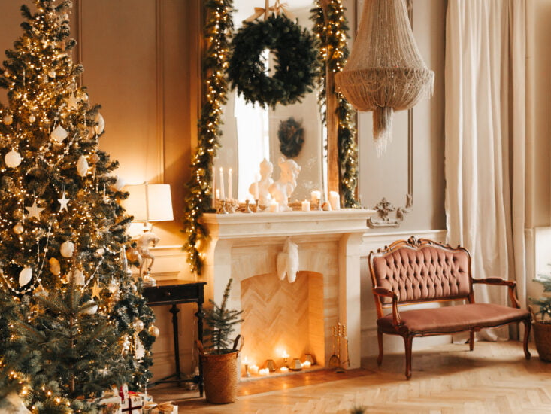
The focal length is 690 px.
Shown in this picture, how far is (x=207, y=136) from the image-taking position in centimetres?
559

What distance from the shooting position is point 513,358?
21.6ft

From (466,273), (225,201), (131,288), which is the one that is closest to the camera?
(131,288)

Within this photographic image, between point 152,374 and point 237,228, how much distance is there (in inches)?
52.4

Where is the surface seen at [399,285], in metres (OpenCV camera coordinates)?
(1.15, 0.73, 6.49)

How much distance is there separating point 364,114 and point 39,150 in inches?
138

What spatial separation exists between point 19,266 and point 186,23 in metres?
2.68

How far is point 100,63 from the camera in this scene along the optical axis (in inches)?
212

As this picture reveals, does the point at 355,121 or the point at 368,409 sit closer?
the point at 368,409

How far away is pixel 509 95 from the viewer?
24.5ft

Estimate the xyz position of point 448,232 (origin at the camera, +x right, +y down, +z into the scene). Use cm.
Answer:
(177, 27, 717)

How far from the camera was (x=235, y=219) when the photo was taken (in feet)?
18.3

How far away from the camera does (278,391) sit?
5.56 metres

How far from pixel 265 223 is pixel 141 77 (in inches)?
61.4

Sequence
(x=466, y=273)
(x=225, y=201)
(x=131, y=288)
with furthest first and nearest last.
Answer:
(x=466, y=273)
(x=225, y=201)
(x=131, y=288)

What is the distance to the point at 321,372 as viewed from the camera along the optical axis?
617cm

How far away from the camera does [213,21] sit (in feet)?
18.3

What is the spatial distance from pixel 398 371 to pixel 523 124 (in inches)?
118

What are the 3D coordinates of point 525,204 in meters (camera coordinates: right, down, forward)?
(2.62, -0.03, 7.40)

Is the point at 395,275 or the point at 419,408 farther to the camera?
the point at 395,275

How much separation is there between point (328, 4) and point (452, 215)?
8.18 ft

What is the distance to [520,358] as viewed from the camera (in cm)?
657

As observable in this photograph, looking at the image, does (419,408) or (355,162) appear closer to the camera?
(419,408)
